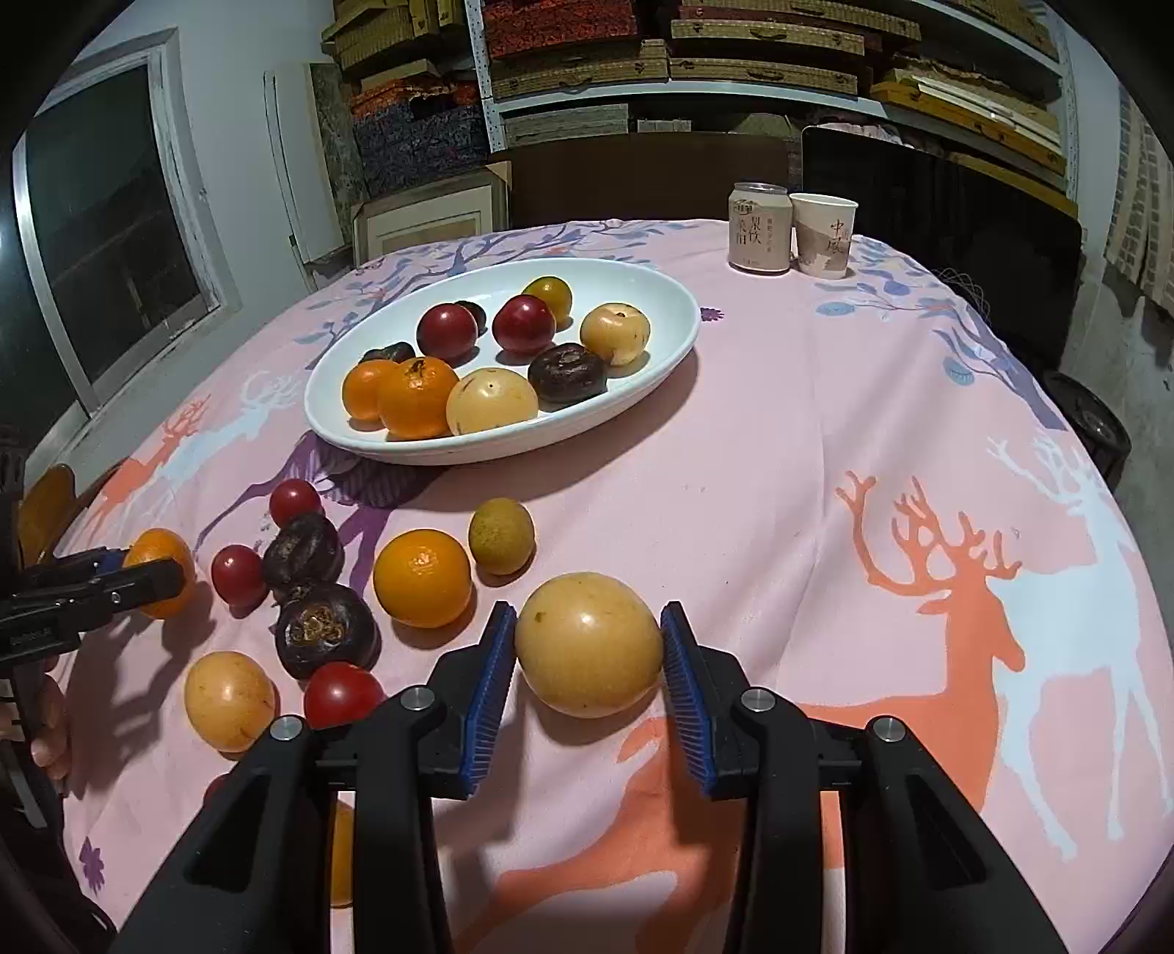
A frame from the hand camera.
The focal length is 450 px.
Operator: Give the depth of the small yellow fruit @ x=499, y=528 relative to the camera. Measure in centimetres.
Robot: The small yellow fruit @ x=499, y=528 sits about 16.1 cm away.
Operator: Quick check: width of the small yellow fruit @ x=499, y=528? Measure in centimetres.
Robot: My estimate is 2.5 cm.
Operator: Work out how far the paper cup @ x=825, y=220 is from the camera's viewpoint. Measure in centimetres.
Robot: I'd estimate 32.8 cm.
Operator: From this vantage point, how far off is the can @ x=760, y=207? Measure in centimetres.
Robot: That's 33.6 cm.
